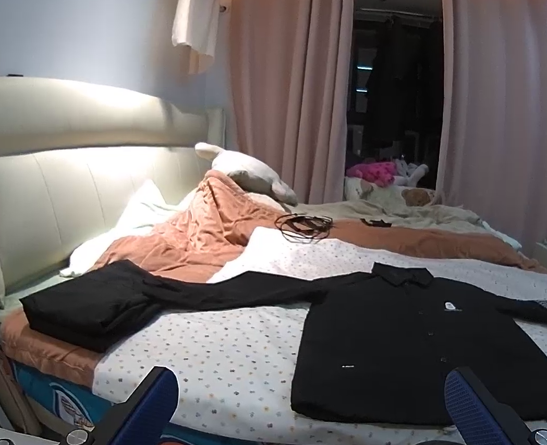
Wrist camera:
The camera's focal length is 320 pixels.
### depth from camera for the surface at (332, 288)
It's 754 mm away.

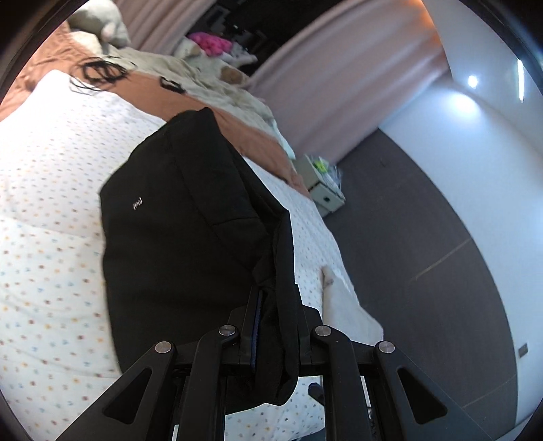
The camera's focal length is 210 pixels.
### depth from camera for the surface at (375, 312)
It's 1272 mm away.

